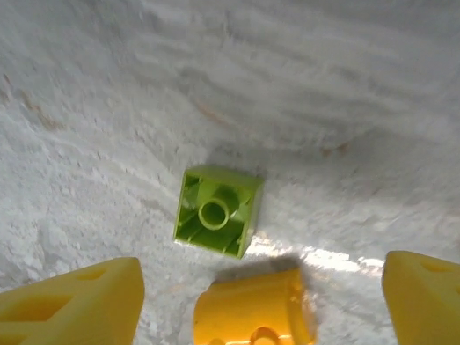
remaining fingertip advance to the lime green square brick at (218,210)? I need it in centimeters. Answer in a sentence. In the gripper's forward direction, the gap from the tips to the lime green square brick at (218,210) measures 5.2 cm.
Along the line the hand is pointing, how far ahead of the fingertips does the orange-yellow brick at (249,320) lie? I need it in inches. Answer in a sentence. Only counting the approach direction, the orange-yellow brick at (249,320) is forward of the fingertip plane by 1.0 in.
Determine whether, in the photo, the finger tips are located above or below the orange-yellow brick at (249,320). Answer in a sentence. In the photo, the finger tips are above the orange-yellow brick at (249,320).
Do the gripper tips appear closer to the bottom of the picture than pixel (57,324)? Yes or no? No.
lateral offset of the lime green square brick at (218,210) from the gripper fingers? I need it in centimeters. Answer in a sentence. The left/right displacement of the lime green square brick at (218,210) relative to the tool tip is 1.8 cm to the left.
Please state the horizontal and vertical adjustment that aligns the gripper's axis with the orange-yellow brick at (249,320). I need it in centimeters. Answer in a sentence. The in-plane displacement from the gripper axis to the orange-yellow brick at (249,320) amounts to 0.5 cm to the left and 5.5 cm down.
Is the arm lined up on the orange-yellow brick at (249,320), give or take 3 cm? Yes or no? No
